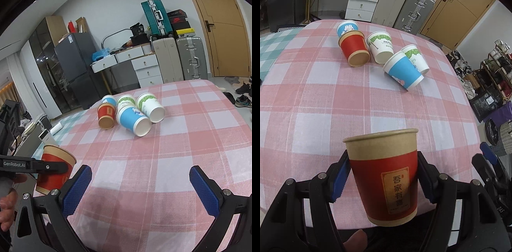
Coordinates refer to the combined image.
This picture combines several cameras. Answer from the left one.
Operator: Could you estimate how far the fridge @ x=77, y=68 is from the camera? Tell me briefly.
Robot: It's 1982 mm away.
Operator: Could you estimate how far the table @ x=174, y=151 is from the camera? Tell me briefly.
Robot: It's 254 mm away.
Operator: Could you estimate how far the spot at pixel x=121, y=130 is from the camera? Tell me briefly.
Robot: It's 407 mm away.
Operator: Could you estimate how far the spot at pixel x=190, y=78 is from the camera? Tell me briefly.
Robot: It's 1469 mm away.
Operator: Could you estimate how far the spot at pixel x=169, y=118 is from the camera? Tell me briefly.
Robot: It's 360 mm away.
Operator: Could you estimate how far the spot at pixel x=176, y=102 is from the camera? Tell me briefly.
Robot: It's 422 mm away.
